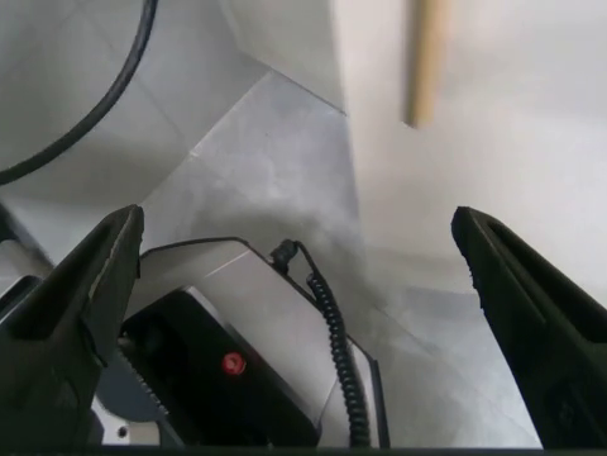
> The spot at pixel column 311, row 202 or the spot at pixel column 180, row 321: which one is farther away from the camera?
the spot at pixel column 311, row 202
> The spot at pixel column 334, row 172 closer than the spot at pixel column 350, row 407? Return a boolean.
false
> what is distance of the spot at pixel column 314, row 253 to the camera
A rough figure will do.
746 mm
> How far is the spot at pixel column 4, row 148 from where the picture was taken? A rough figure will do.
584 mm
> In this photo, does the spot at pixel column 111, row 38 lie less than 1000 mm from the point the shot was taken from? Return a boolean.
true
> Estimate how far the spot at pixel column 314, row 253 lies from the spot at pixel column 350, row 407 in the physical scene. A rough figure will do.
256 mm
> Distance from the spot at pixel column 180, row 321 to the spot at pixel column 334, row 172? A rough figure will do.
388 mm
